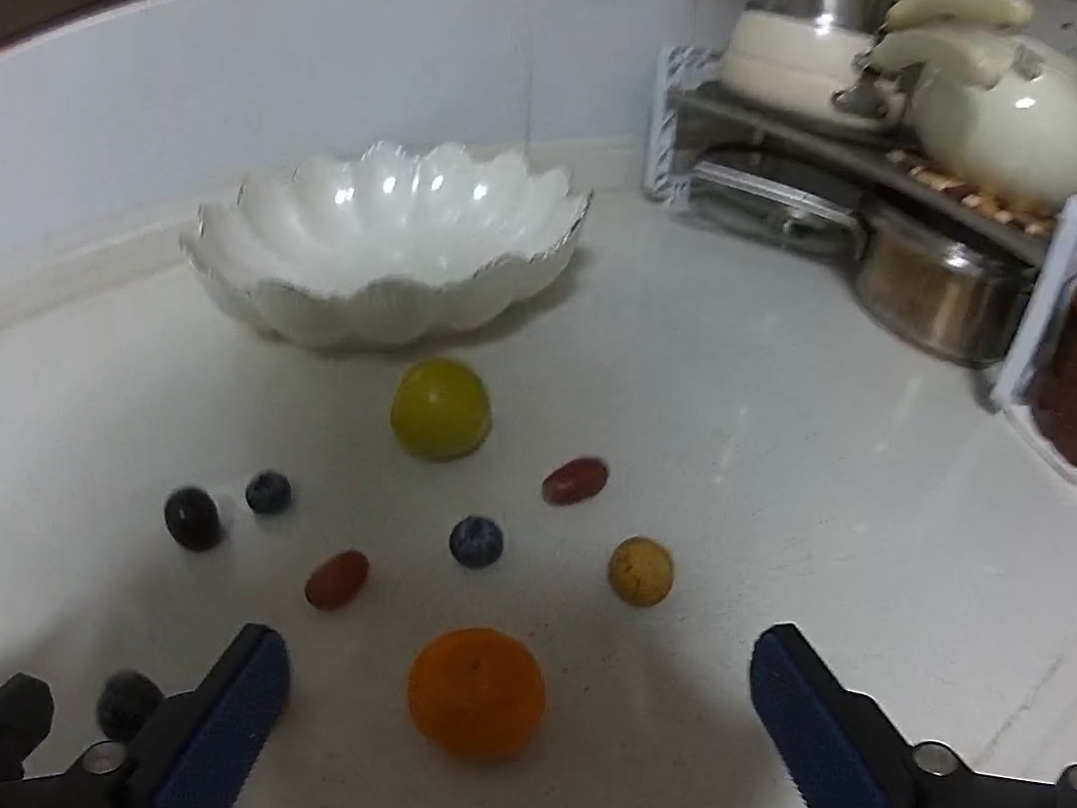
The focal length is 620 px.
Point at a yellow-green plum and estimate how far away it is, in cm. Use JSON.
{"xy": [441, 409], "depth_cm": 27.9}
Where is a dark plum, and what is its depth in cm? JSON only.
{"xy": [191, 517], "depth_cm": 24.6}
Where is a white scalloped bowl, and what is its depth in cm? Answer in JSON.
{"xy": [386, 255], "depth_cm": 46.3}
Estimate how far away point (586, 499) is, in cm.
28.5
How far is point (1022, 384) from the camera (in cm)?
33.1
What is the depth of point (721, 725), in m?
0.202
